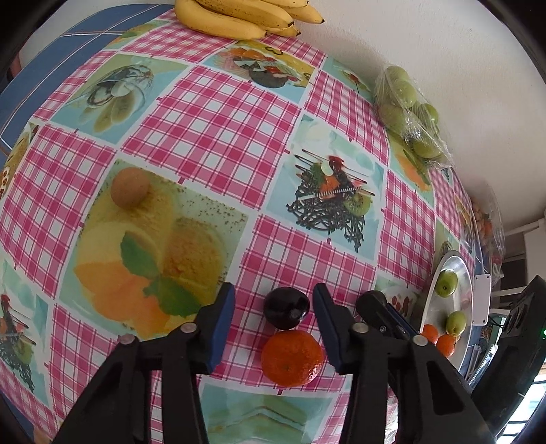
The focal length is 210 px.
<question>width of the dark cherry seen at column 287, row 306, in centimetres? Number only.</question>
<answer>2.7</answer>
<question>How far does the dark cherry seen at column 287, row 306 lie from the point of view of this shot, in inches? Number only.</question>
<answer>4.8</answer>
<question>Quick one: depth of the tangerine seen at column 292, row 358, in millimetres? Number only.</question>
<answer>108</answer>
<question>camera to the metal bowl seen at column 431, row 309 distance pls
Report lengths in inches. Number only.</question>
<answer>8.4</answer>
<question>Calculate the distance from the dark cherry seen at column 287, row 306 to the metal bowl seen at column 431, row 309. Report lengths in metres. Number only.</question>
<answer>0.237</answer>
